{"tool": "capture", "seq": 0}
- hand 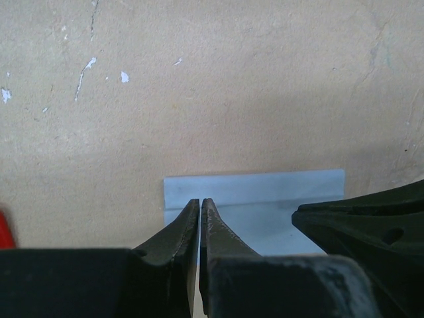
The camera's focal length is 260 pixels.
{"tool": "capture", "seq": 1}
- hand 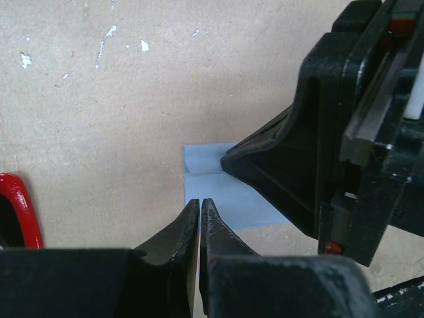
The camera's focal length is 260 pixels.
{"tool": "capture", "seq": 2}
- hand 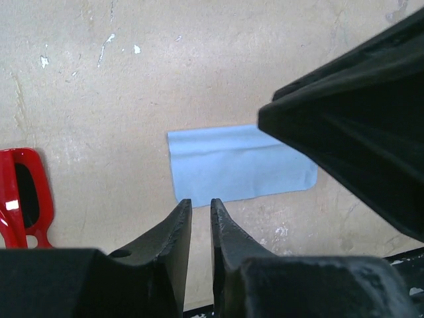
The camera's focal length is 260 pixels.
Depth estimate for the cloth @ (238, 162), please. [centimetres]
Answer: Its depth is about 23.4 cm.
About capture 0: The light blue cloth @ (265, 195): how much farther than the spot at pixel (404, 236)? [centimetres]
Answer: About 9.8 cm further away.
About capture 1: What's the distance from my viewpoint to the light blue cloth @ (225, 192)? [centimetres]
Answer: I'd estimate 19.3 cm.
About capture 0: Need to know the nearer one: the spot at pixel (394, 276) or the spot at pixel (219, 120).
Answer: The nearer one is the spot at pixel (394, 276).
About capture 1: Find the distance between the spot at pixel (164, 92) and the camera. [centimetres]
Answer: It's roughly 17.7 cm from the lens.
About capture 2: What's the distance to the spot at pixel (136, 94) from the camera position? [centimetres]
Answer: Somewhere near 21.5 cm.
